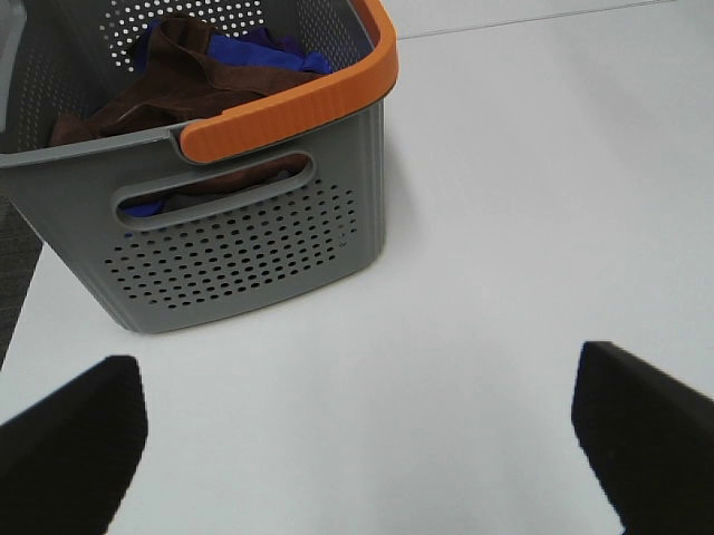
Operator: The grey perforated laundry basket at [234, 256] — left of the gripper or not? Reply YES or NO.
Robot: YES
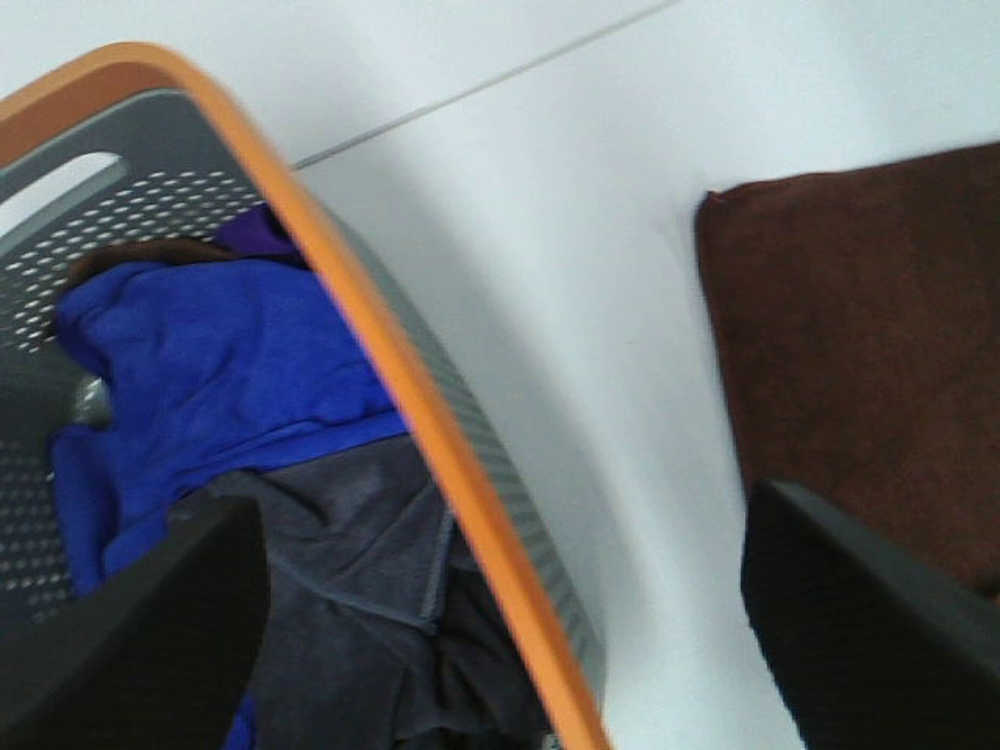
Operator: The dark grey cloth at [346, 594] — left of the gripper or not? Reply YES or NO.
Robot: YES
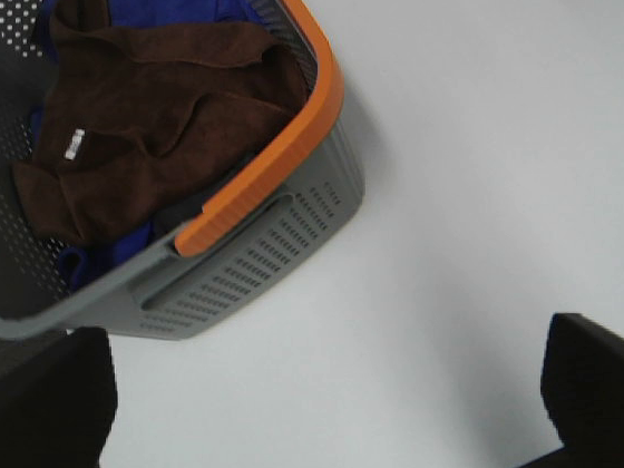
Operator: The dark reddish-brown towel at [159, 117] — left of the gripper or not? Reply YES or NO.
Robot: YES
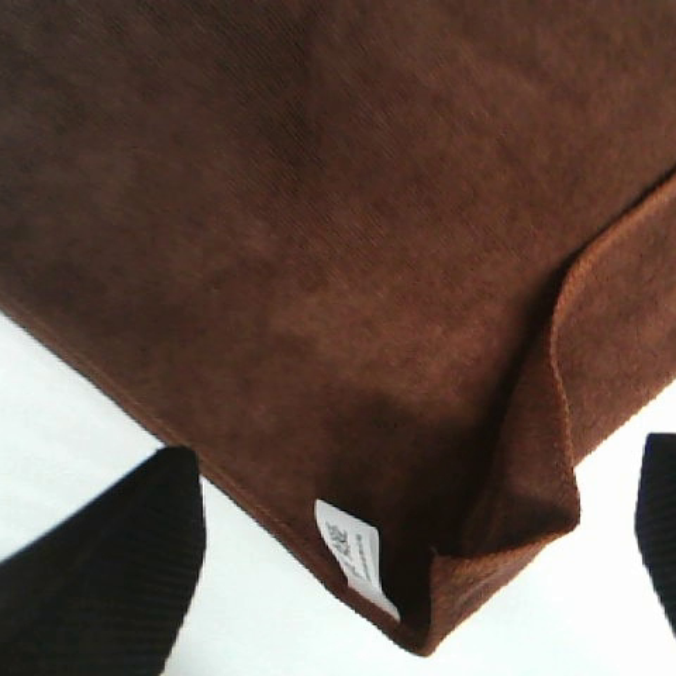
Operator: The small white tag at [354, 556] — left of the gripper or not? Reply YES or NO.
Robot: YES
